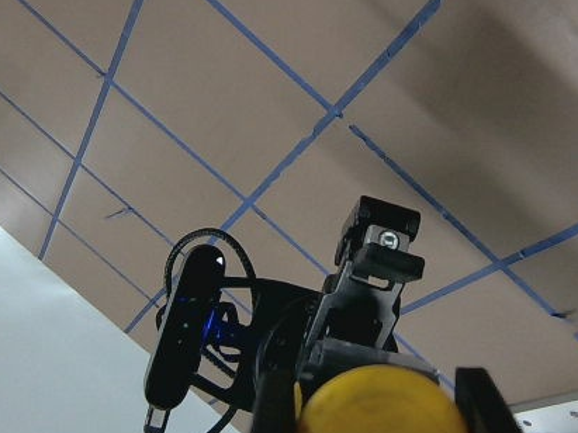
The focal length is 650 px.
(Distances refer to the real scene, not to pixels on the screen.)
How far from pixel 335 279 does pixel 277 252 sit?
1.999 ft

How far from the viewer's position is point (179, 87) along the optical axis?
77.7 cm

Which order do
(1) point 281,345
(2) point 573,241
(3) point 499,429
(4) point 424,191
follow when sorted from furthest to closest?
1. (4) point 424,191
2. (2) point 573,241
3. (1) point 281,345
4. (3) point 499,429

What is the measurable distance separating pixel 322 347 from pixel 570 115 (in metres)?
0.36

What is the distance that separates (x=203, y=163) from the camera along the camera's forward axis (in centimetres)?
85.8

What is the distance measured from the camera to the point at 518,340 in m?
0.76

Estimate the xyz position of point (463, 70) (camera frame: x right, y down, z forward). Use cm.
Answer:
(15.0, -12.5, 54.9)

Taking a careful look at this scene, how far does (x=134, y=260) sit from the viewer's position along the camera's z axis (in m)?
1.18

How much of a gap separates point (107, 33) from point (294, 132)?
0.861ft

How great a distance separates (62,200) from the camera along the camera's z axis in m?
1.17

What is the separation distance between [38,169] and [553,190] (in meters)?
0.87

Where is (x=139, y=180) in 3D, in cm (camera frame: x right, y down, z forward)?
(-21.9, -5.3, 97.5)

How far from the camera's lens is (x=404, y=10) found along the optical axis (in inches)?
21.25

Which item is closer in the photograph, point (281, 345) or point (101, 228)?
point (281, 345)

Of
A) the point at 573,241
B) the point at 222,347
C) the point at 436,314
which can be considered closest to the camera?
the point at 222,347

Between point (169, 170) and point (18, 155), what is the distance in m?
0.38

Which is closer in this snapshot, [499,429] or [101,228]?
[499,429]

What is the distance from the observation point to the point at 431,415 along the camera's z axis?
0.457 feet

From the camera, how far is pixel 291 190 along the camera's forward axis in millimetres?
794

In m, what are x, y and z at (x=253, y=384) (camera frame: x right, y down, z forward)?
(-0.019, 0.092, 0.369)

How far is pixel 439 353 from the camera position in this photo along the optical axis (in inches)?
33.87

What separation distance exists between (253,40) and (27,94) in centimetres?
48.1
